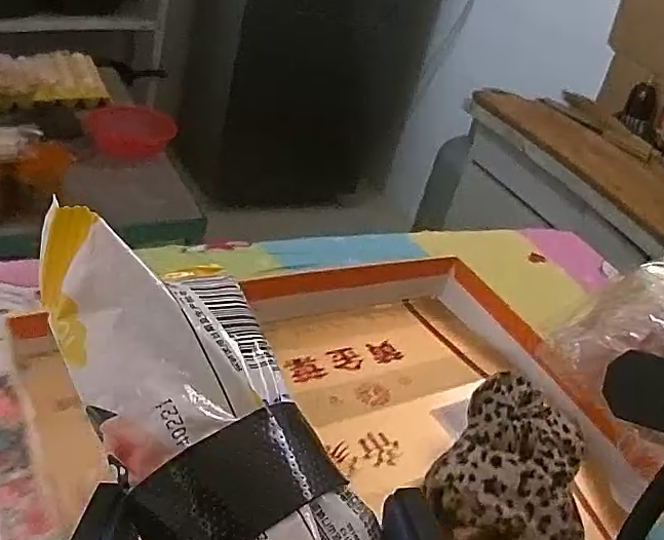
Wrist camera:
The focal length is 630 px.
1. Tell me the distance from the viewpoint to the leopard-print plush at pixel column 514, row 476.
It's roughly 10.7 in from the lens.
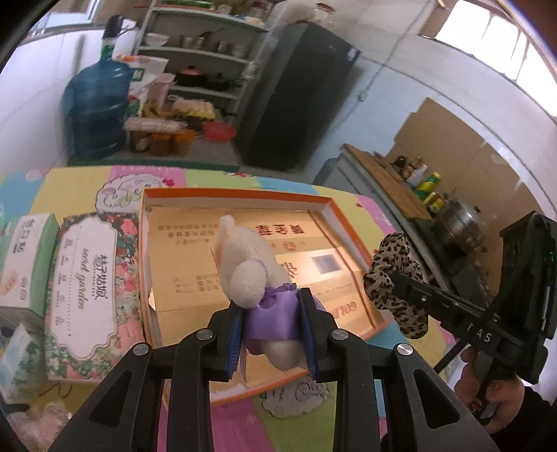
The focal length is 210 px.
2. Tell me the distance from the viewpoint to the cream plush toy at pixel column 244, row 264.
It's roughly 4.1 in from the lens.
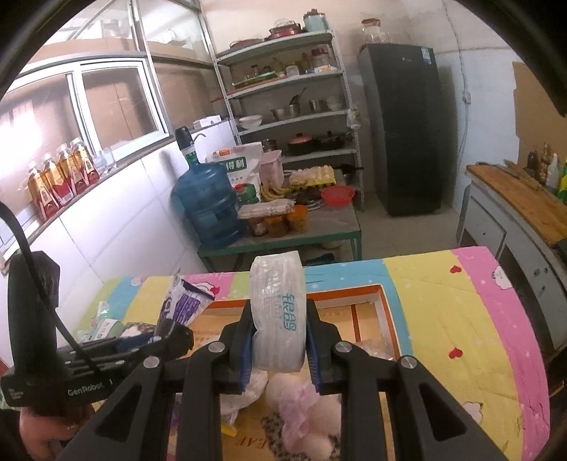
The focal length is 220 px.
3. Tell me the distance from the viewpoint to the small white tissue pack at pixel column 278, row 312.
It's roughly 3.8 in from the lens.
